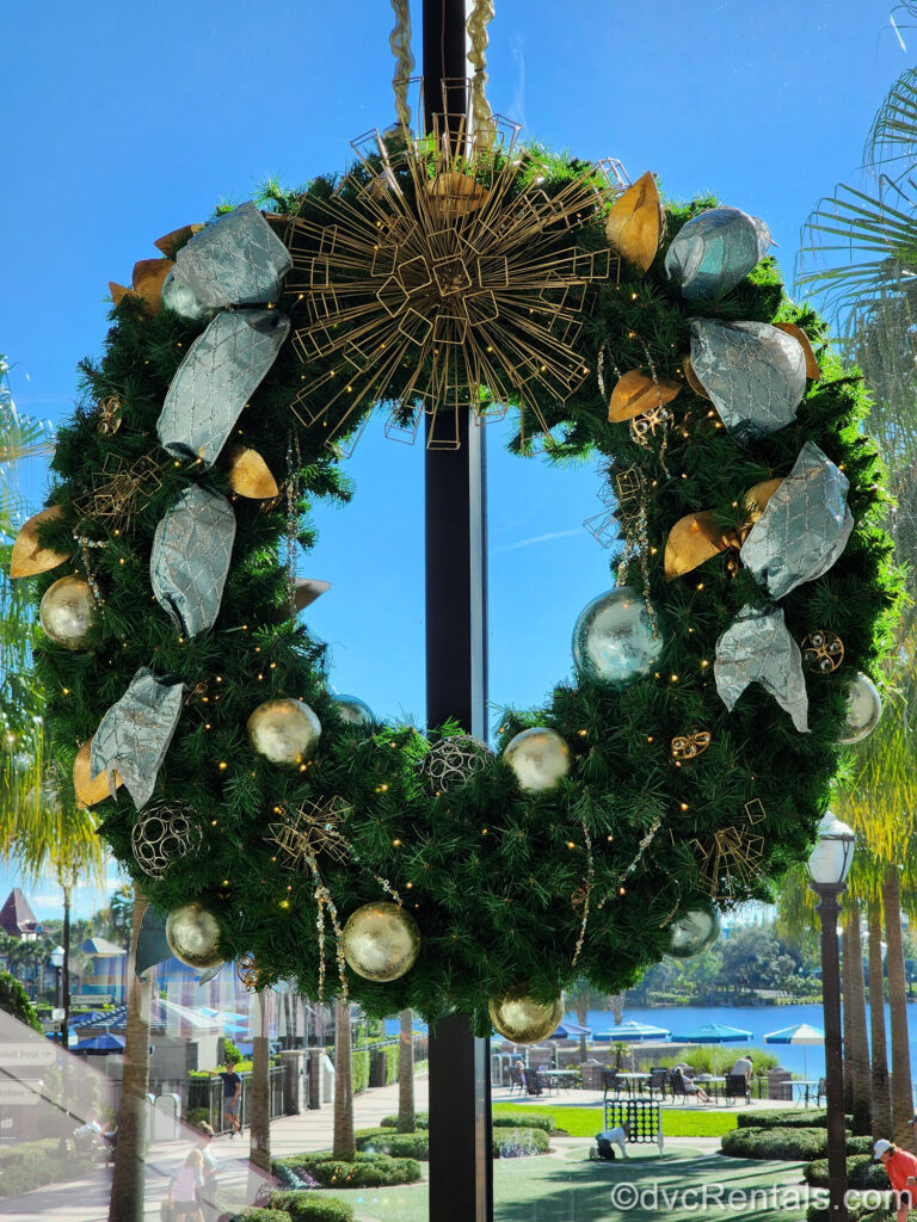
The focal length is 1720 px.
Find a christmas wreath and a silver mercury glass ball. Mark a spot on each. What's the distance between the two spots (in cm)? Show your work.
Christmas wreath: pixel (650, 652), depth ≈ 248.8 cm
Silver mercury glass ball: pixel (615, 639), depth ≈ 249.5 cm
Gap in the image plane ≈ 5.3 cm
Depth gap = 249.5 - 248.8 = 0.7 cm
Straight-line distance = sqrt(gap in the image plane^2 + depth gap^2) = sqrt(5.3^2 + 0.7^2) = 5.3 cm
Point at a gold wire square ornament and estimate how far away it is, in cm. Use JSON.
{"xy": [445, 275], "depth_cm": 266.6}
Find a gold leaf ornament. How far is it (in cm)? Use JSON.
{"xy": [711, 535], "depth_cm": 246.6}
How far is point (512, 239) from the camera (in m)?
2.632
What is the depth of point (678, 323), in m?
2.524
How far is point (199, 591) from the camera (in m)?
2.531
